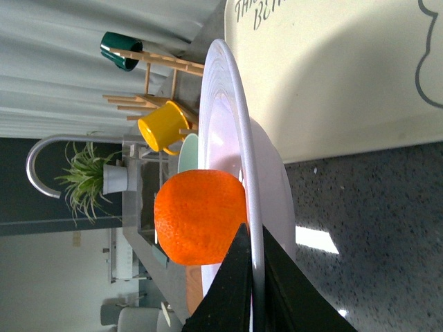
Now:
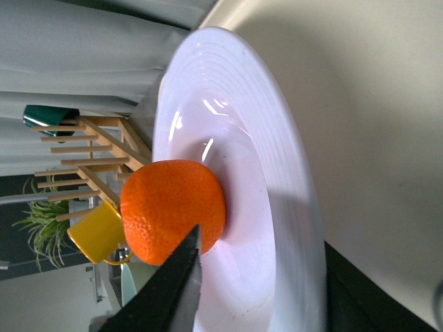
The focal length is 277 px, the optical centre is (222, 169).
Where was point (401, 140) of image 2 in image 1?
out of view
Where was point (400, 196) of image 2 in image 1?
out of view
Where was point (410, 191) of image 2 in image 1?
out of view
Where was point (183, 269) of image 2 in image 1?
on the gripper
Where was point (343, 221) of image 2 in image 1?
out of view
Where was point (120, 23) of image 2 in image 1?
out of view
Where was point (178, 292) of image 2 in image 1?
on the gripper
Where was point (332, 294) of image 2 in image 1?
on the gripper
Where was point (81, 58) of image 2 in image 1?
out of view
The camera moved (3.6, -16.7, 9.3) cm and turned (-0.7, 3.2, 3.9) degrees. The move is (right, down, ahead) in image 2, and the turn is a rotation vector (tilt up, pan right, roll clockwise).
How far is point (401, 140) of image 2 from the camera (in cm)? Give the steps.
Same point in image 1: out of view, so can't triangulate
Depth by eye ≈ 9.0 cm
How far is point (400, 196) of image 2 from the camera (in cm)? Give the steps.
Same point in image 1: out of view, so can't triangulate
Depth by eye ≈ 9.1 cm
